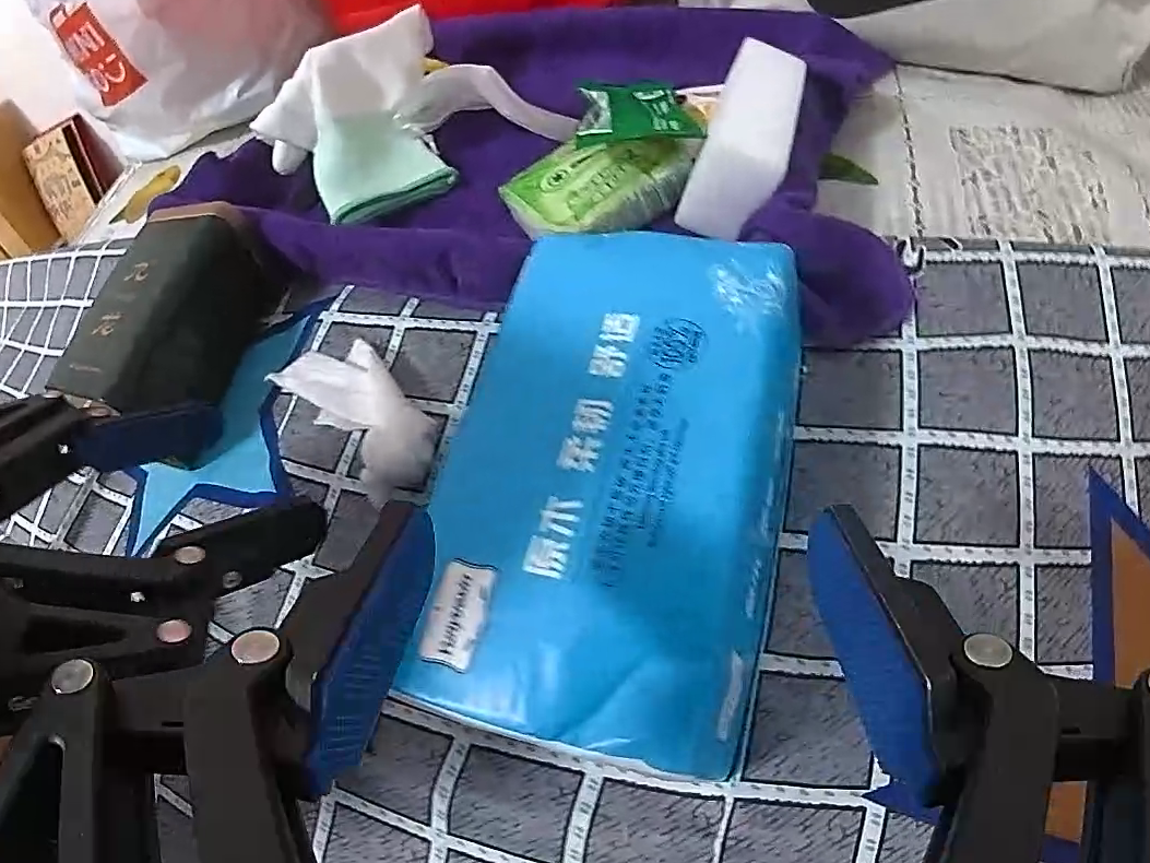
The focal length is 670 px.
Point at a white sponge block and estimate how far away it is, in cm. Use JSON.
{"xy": [739, 144], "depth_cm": 24.3}
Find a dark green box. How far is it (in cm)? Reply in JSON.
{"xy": [172, 319], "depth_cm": 25.9}
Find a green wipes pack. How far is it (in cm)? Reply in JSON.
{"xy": [597, 188], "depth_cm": 27.9}
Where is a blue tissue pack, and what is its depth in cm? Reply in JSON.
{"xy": [619, 505], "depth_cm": 15.9}
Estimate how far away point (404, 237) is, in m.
0.272
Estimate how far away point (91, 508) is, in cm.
26.6
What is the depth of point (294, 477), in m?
0.255
